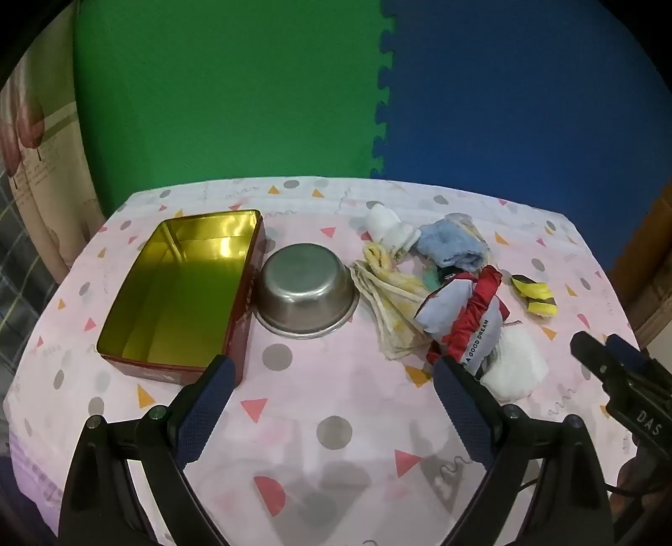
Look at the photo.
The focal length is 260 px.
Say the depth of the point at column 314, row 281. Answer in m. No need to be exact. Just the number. 0.27
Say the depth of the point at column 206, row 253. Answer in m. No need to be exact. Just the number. 0.35
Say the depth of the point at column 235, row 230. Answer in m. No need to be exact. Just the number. 0.36
